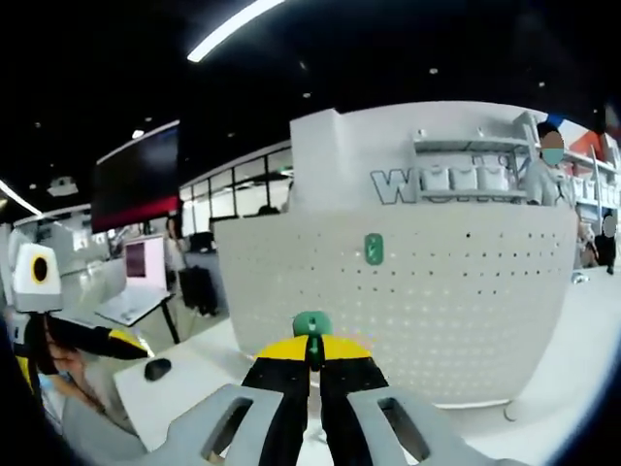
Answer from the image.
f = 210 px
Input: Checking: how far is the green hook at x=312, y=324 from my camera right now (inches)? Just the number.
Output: 4.8
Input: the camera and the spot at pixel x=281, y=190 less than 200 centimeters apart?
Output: no
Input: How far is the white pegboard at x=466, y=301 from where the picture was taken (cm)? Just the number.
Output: 21.7
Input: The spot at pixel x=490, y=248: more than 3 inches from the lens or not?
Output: yes
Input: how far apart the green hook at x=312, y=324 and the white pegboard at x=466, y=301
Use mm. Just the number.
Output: 231
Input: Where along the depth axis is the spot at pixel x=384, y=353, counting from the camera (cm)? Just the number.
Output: 28.9
